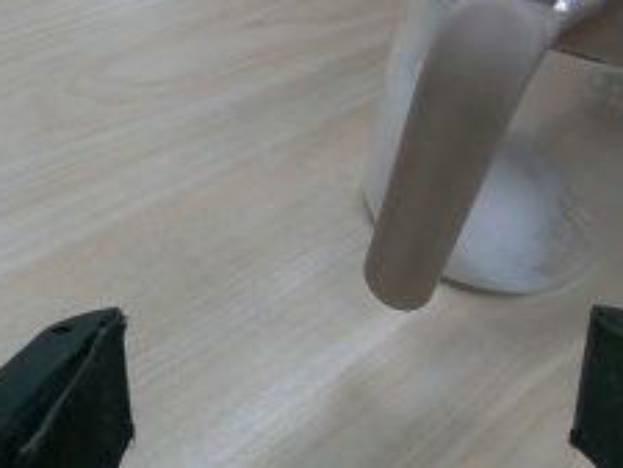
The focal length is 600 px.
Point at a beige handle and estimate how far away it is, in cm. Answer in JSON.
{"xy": [497, 34], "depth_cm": 9.9}
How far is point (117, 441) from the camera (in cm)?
9.2
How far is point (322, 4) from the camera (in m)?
0.282
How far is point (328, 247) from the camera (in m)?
0.186
